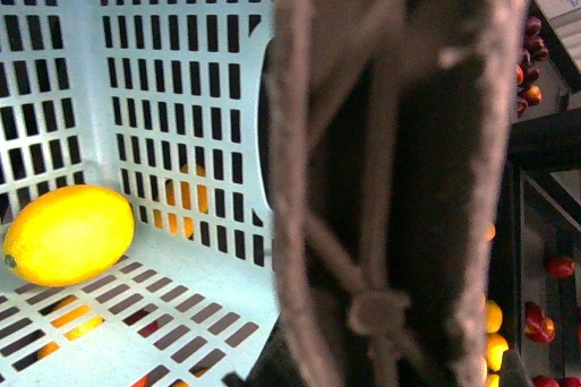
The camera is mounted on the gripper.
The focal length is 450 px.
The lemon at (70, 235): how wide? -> about 8.5 cm
